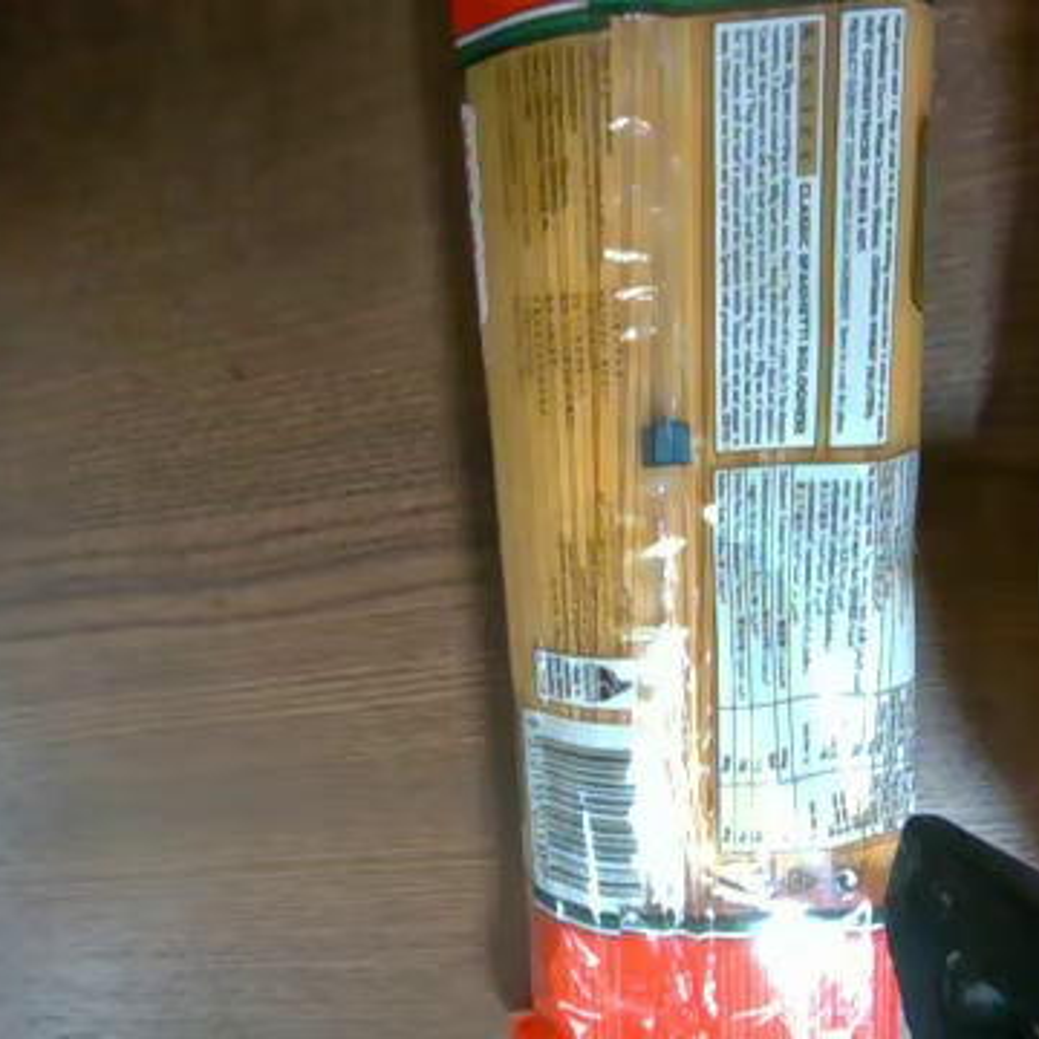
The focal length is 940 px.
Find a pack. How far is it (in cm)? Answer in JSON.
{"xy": [711, 494], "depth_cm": 17.7}
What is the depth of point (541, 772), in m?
0.202
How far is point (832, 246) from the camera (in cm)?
16.5
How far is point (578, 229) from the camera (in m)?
0.171
